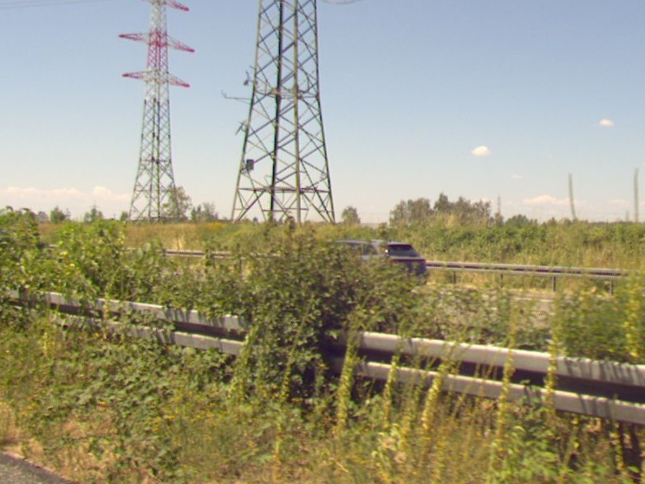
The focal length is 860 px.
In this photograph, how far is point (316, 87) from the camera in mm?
69675

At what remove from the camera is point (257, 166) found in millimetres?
67037

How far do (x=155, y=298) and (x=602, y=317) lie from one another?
179 inches

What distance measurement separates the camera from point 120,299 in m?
8.19

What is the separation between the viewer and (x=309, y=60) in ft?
227

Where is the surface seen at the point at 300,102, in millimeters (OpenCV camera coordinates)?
(-1687, -11006, 70386)

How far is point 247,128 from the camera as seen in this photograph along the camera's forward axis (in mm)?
67893

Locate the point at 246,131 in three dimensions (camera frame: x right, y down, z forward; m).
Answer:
(-5.77, -8.37, 67.87)

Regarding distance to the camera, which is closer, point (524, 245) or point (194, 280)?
point (194, 280)

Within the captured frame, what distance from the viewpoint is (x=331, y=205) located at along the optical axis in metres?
70.2

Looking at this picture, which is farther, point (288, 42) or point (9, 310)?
point (288, 42)

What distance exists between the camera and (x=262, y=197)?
66465mm

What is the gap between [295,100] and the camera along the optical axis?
7058cm

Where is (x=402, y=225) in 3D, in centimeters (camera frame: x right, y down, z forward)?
(346, -71, 3696)

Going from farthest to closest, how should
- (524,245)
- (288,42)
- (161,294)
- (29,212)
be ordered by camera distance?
(288,42), (524,245), (29,212), (161,294)

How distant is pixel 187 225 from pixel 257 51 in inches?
831

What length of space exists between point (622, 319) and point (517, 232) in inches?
1144

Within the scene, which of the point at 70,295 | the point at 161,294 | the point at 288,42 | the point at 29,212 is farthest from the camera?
the point at 288,42

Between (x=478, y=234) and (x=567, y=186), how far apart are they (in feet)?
98.1

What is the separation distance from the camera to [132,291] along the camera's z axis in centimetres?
807

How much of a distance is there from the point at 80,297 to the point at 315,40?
63707mm

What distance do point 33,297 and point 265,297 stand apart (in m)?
2.76
